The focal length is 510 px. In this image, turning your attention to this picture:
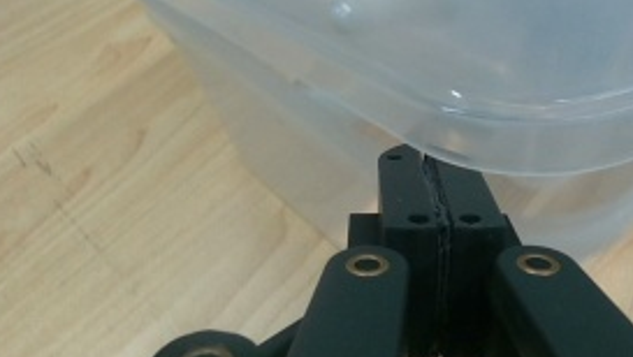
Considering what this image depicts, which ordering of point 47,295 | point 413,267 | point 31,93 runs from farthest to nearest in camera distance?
1. point 31,93
2. point 47,295
3. point 413,267

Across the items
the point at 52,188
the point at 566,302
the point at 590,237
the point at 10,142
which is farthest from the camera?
the point at 10,142

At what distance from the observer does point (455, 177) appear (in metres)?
0.110

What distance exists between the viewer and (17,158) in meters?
0.287

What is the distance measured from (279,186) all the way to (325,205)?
0.090 feet

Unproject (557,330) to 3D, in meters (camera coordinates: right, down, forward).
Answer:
(0.030, 0.019, 0.058)

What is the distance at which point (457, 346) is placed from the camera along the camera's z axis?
8.9 centimetres

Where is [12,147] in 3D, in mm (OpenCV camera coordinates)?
(-160, -16, 293)

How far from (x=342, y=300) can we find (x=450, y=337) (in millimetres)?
30

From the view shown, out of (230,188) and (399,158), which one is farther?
(230,188)

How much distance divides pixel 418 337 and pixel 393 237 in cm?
1.9

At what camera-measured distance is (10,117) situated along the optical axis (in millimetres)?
308

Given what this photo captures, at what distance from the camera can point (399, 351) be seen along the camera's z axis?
0.197 feet

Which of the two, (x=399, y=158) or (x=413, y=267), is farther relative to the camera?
(x=399, y=158)

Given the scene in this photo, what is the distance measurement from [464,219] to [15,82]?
0.318m

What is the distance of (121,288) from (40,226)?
60mm

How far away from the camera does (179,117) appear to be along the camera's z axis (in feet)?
0.930

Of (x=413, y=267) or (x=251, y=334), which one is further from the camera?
(x=251, y=334)

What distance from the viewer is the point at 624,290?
181 mm

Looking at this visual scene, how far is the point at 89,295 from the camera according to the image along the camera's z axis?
22.9 cm

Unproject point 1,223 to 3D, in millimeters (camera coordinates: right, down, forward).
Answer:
(-149, 22, 263)

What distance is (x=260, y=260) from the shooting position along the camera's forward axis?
8.74 inches

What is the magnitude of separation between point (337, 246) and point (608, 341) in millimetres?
165
